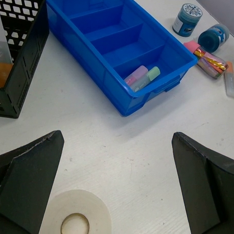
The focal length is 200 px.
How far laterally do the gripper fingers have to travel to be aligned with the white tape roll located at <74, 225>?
Something like 0.070 m to the left.
